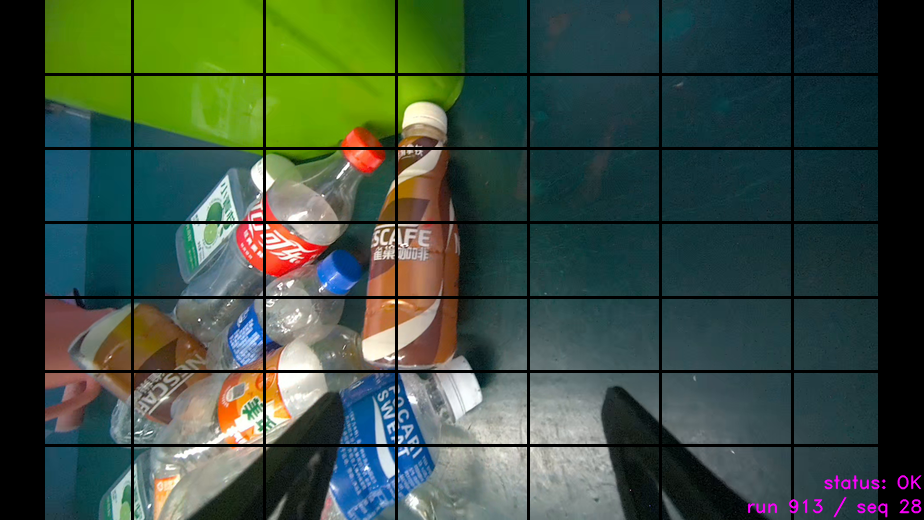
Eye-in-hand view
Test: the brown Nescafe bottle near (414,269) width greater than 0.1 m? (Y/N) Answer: N
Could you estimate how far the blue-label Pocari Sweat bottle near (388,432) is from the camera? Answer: About 0.150 m
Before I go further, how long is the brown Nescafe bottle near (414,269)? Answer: About 0.164 m
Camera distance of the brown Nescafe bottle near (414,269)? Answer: About 0.168 m
